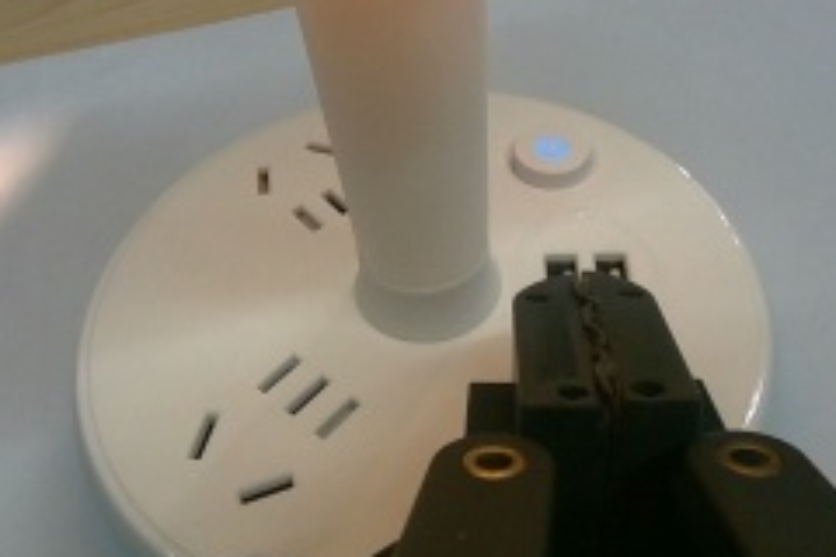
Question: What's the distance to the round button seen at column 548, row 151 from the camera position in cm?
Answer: The photo places the round button seen at column 548, row 151 at a depth of 14.6 cm.

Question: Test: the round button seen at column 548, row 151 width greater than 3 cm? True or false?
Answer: false

